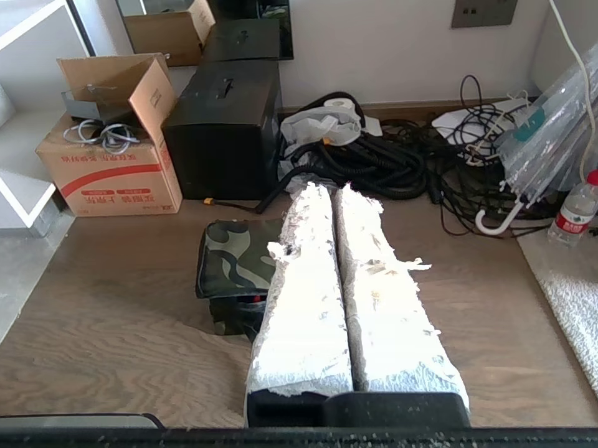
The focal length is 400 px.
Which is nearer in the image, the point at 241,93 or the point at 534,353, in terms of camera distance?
the point at 534,353

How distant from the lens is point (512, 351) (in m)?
0.79

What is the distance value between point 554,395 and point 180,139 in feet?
3.21

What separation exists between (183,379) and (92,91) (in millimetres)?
846

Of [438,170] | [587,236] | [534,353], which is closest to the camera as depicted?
[534,353]

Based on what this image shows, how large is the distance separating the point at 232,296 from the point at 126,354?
302 millimetres

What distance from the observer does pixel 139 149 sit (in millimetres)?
975

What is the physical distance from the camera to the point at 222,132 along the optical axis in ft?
3.27

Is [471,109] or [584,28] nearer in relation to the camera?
[584,28]

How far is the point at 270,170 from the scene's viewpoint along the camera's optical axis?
1.11 metres

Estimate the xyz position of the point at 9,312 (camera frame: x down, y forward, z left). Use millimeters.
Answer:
(209, 939, 686)

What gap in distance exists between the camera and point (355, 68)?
1.30m

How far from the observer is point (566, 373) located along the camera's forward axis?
29.70 inches

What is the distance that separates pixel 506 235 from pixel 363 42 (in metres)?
0.71

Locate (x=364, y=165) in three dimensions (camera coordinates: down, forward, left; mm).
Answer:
(-171, 1176, -192)

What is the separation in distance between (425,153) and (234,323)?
0.79 m

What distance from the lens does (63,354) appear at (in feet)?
2.79

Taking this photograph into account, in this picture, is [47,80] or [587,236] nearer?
[587,236]

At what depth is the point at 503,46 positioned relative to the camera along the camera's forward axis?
4.058ft

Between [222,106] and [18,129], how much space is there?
0.76 meters

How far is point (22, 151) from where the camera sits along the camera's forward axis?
1.20 metres

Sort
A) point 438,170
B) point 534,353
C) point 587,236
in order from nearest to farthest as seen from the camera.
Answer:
point 534,353
point 587,236
point 438,170

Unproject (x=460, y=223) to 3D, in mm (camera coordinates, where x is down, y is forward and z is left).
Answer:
(-2, 1049, -421)
